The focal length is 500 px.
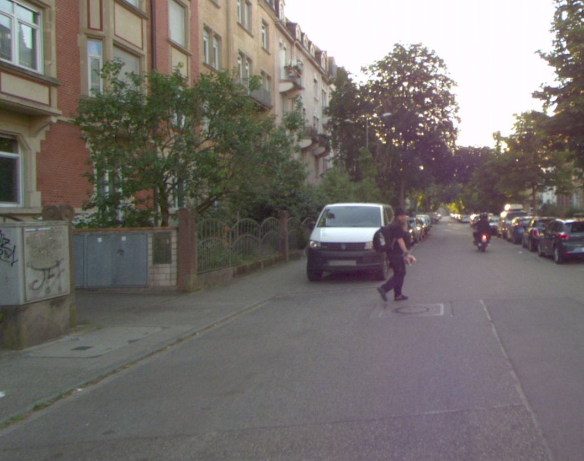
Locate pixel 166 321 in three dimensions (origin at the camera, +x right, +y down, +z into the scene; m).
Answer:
(-1.80, 1.47, 9.25)

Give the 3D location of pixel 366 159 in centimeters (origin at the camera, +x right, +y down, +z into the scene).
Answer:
(541, -490, 3457)

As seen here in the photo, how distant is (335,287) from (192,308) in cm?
344

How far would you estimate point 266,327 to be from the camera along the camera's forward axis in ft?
27.5

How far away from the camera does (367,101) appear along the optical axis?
119 ft

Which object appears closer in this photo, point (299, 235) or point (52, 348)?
point (52, 348)

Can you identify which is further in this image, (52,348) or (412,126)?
(412,126)

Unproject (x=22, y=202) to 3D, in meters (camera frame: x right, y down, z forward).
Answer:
(-6.79, -0.80, 16.58)

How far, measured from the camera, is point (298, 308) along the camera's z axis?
9994 millimetres

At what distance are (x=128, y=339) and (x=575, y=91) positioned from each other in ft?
46.8

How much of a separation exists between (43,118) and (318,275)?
892cm

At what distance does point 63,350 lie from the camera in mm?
7694

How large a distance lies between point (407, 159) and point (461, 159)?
4.17m

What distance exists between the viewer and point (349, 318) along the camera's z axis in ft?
27.7

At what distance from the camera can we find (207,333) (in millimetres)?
8248

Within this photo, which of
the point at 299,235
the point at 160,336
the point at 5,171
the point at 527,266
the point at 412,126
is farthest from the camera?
the point at 412,126

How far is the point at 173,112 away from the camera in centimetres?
1346

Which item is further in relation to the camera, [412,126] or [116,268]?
[412,126]

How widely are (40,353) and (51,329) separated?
31cm

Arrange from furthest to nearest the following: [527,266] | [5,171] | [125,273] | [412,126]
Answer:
[412,126] → [5,171] → [527,266] → [125,273]

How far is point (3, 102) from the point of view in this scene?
1480cm

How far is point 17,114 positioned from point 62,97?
7.46 feet

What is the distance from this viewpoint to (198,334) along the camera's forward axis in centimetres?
823
